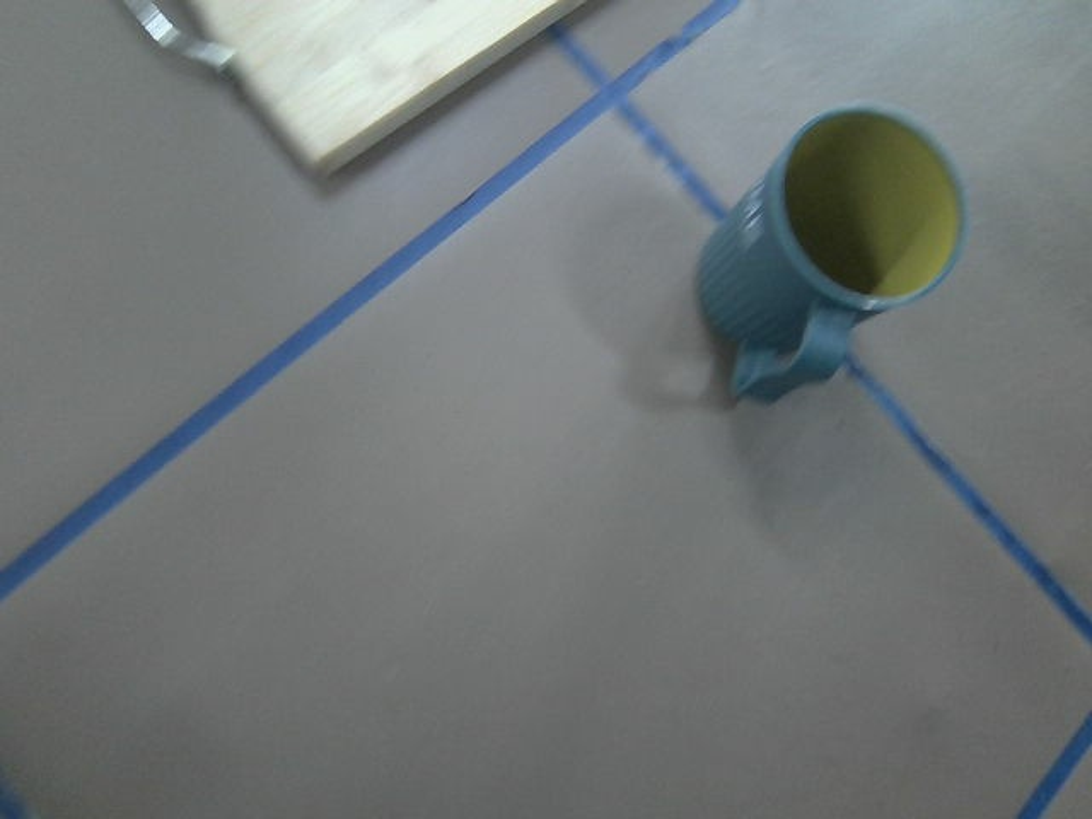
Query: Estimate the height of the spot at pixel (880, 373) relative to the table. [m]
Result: 0.00 m
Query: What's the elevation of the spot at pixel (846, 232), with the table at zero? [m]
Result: 0.03 m
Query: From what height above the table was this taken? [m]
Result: 0.36 m
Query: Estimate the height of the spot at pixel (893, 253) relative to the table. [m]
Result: 0.05 m
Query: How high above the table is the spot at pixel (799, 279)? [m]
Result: 0.09 m
